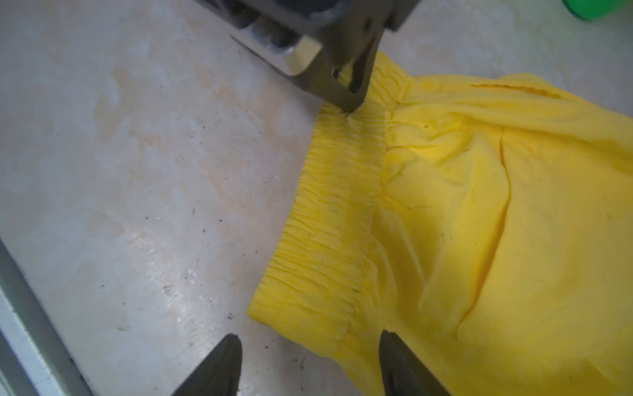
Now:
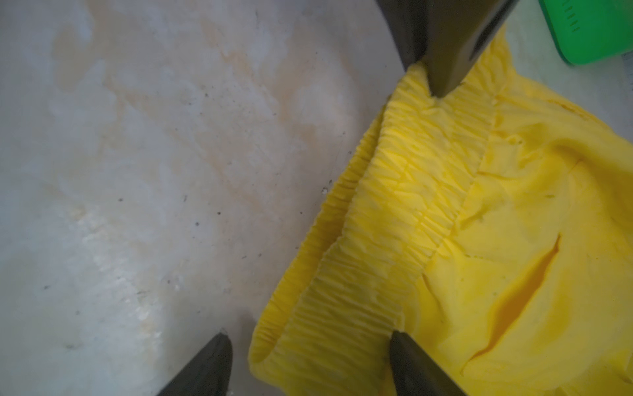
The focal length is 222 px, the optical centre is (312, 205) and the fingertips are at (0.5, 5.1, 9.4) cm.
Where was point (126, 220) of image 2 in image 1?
[152, 233]
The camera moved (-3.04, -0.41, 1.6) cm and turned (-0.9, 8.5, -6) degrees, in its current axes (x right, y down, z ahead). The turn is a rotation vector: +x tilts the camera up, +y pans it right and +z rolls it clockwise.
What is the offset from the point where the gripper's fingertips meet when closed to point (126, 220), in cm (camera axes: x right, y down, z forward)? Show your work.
In image 1: (152, 233)
Lens distortion: small
Corrected for the turn = (152, 233) rotated by (0.9, -8.5, 6) degrees = (94, 212)
Parallax in x = 94 - 126 = -32 px
Pixels from centre = 94 - 312 = -218 px
Depth = (focal length * move right - pixels from centre * move ahead) / parallax = (222 * (-3.04) - (-218) * 1.6) / (-32) = (-674.88 - (-348.8)) / (-32) = -326.08 / (-32) = 10.2 cm
Right of the camera = (x - centre x) * depth / focal length = (126 - 312) * 10.2 / 222 = -8.5 cm
Down from the camera = (y - centre y) * depth / focal length = (220 - 205) * 10.2 / 222 = 0.7 cm
Offset = (right, down, depth) - fingertips = (-8.5, 0.7, 10.2) - (0.5, 5.1, 9.4) = (-9.0, -4.4, 0.8) cm
Between the fingers? no
